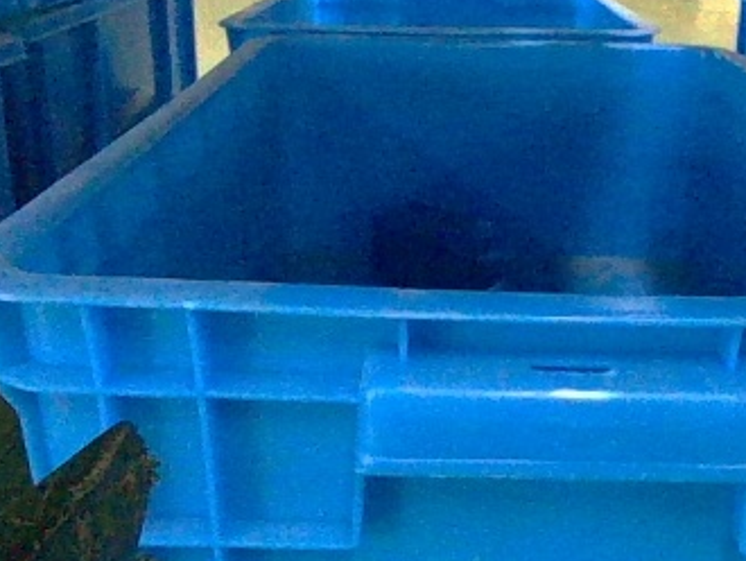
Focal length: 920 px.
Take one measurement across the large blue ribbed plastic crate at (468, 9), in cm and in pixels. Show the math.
Real span ≈ 34.2 cm
Edge pixels: (235, 14), (620, 6)
Apparent span = sqrt((620 - 235)^2 + (14 - 6)^2) = 385 px
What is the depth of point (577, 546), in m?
0.26
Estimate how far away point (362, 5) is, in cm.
102.0
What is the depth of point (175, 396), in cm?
23.0
